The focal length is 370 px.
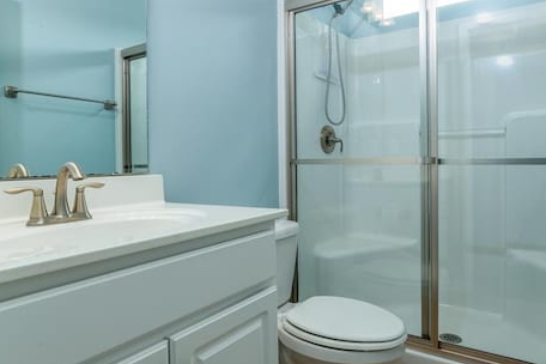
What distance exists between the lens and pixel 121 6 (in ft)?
4.04

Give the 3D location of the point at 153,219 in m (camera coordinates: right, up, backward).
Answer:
(-0.33, -0.10, -1.08)

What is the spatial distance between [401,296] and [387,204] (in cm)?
46

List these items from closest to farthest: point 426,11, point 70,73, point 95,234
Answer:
point 95,234 < point 70,73 < point 426,11

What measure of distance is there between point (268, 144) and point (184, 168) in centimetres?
56

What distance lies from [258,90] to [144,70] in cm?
63

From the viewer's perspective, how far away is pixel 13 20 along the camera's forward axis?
1.01 meters

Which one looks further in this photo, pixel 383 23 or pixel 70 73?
pixel 383 23

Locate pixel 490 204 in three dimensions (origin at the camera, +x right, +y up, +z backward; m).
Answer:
(1.10, -0.11, -1.82)

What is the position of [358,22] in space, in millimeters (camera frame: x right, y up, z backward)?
(479, 894, -1989)

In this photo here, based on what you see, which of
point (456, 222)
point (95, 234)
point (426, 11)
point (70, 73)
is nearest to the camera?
point (95, 234)

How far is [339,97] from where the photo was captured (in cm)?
208

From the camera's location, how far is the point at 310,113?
2.02 metres

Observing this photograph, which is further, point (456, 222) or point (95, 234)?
point (456, 222)

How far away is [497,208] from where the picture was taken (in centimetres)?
181

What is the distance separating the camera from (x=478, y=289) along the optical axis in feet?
5.91

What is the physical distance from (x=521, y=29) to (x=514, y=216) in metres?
0.92

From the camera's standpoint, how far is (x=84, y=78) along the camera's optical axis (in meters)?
1.17

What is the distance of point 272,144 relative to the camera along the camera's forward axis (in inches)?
75.5

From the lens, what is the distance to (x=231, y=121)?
165 centimetres

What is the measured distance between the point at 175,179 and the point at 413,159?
1.03m

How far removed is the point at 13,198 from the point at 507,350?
1.83m

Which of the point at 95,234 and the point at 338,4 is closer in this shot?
the point at 95,234
